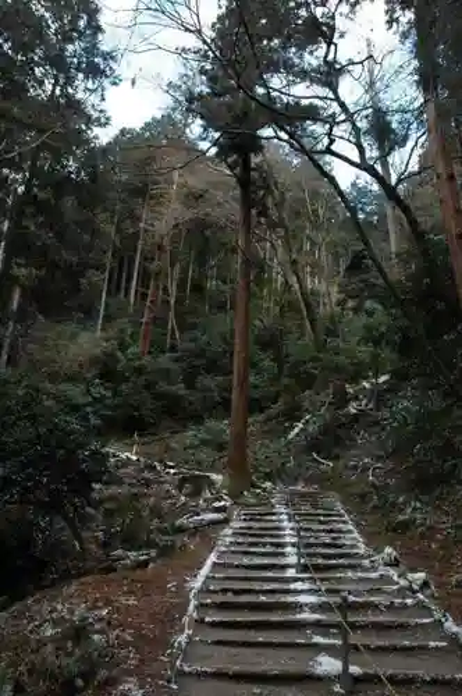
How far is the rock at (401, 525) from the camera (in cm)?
680.9
